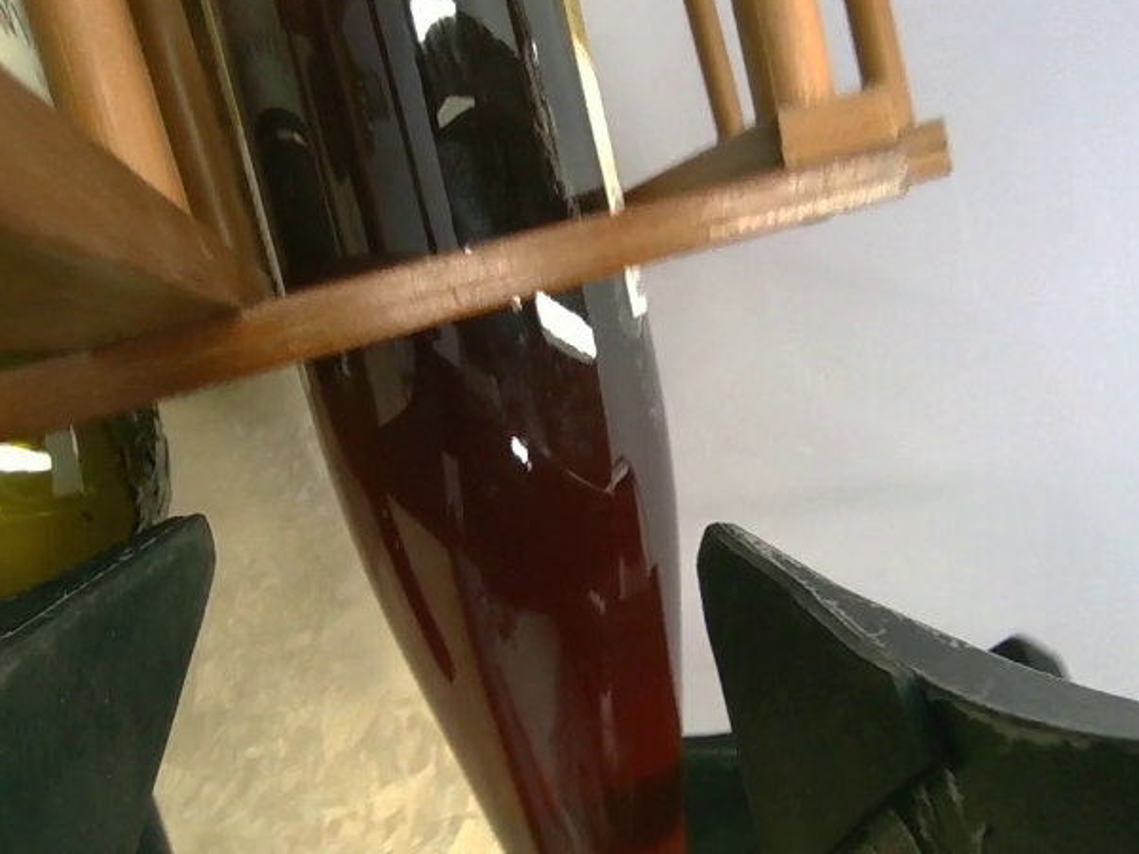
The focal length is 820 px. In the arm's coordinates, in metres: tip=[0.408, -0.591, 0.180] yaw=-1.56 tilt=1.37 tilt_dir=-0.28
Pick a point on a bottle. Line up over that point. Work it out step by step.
Bottle: at (570, 564)
Where the gripper would land: (454, 537)
Gap right in the image ~ 0.011 m
Gap up in the image ~ -0.005 m
Image right, in the arm's axes = (cos(yaw), sin(yaw)) = (cos(-1.56), sin(-1.56)) = (0.011, -1.000)
Image up, in the arm's axes = (-sin(yaw), cos(yaw)) = (1.000, 0.011)
Move = gap right * image right + gap up * image up = 0.011 * (0.011, -1.000) + (-0.005) * (1.000, 0.011) = (-0.005, -0.011) m
Target = tip + move = (0.408, -0.591) + (-0.005, -0.011) = (0.403, -0.602) m
Length of the move = sqrt((-0.005)**2 + (-0.011)**2) = 0.012 m
Already lined up (within 0.02 m)? 0.012 < 0.02, so yes
